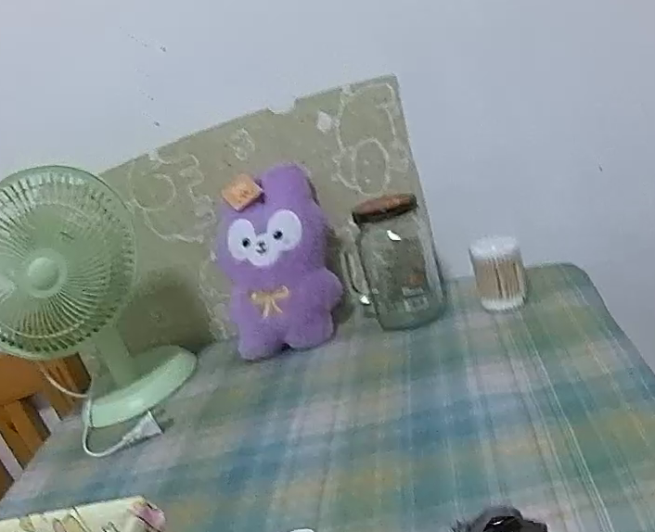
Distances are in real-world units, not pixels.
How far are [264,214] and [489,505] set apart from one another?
1.466ft

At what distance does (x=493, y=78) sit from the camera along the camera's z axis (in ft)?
2.149

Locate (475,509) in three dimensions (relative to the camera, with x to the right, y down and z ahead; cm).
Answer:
(9.4, 15.4, 33.2)

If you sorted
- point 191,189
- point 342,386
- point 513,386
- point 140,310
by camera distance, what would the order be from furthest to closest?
point 140,310
point 191,189
point 342,386
point 513,386

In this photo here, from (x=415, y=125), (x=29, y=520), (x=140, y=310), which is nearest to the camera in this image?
(x=29, y=520)

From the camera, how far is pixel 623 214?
67.7 cm

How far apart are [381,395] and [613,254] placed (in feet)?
1.310

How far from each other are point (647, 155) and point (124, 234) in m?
0.632

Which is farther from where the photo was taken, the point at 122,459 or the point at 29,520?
the point at 122,459

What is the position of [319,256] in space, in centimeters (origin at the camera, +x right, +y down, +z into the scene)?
(-0.9, -1.2, 68.1)

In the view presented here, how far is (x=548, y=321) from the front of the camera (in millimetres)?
555

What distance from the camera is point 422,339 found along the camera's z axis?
0.597 meters

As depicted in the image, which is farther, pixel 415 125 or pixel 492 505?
pixel 415 125

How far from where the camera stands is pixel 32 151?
2.457ft

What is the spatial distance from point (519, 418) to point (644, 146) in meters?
0.445

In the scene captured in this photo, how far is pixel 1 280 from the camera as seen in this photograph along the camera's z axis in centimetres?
56.2

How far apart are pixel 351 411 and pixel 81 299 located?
0.324 metres

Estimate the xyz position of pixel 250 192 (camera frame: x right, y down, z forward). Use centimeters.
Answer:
(-9.4, -9.3, 69.7)

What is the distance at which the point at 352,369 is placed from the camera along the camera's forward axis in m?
0.582

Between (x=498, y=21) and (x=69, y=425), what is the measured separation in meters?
0.746

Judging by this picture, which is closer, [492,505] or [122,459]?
[492,505]

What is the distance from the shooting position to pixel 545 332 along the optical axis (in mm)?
533

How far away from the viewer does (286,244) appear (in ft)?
2.175
